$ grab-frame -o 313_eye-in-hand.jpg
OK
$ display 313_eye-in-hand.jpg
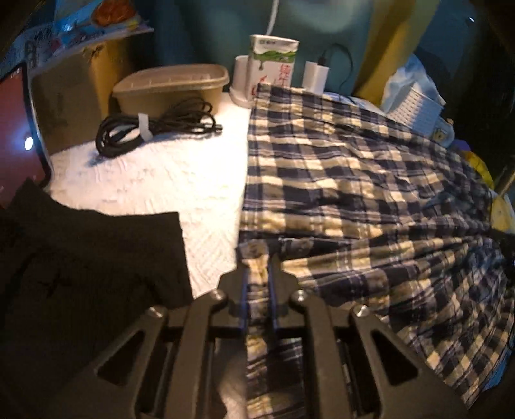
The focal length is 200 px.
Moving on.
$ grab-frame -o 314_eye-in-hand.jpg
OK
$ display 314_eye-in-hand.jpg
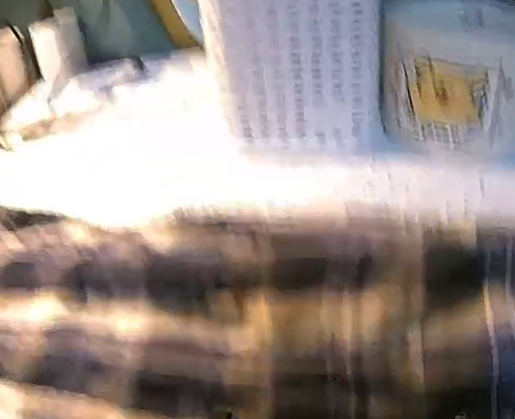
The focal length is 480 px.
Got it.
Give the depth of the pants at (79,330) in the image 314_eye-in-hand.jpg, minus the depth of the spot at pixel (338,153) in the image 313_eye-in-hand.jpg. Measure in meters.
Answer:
-0.040 meters.
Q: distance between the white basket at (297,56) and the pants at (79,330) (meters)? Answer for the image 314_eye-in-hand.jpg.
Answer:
0.171 meters.
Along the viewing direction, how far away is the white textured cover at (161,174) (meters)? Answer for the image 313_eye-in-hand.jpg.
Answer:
0.169 meters.
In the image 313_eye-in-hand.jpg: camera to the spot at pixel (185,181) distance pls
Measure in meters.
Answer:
0.167 meters.
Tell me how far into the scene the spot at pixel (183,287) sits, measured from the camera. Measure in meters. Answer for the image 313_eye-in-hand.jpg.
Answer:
0.101 meters.
